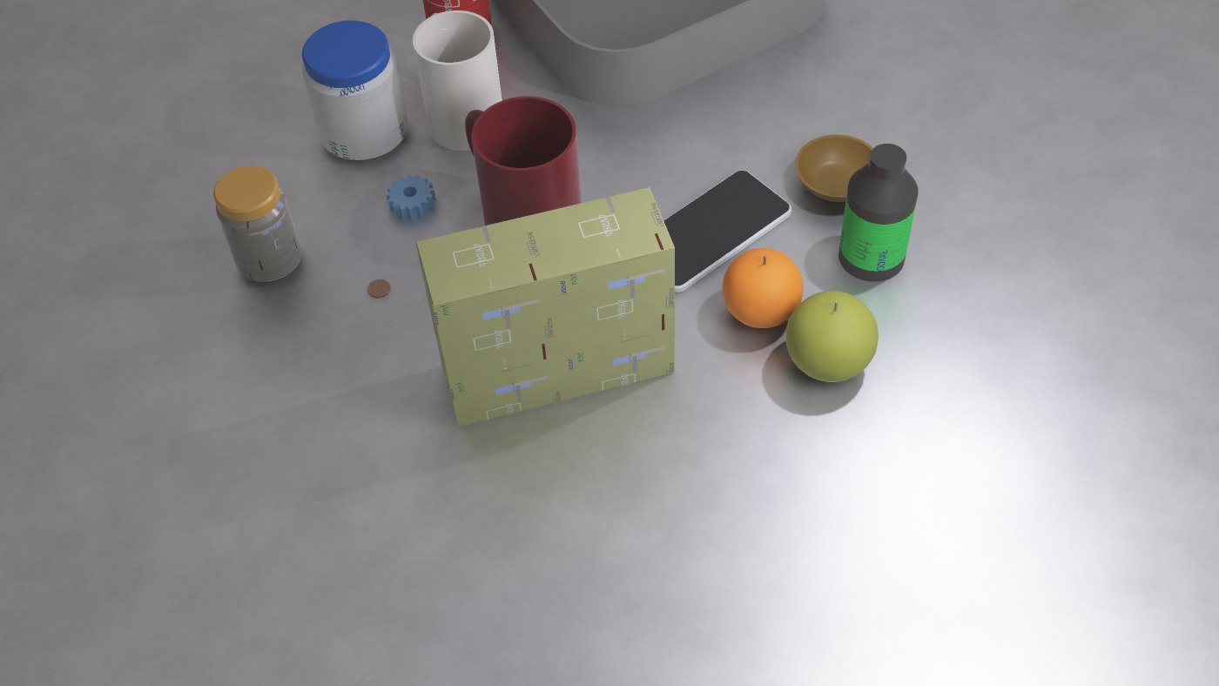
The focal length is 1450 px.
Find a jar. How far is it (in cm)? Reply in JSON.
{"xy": [354, 90], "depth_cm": 132.5}
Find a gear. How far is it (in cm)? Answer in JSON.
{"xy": [411, 197], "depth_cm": 134.8}
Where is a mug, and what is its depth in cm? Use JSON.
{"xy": [456, 79], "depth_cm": 132.9}
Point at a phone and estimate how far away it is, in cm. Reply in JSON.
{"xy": [722, 225], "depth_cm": 132.3}
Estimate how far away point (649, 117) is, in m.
1.421
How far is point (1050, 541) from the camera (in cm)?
112.6
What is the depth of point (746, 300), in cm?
121.8
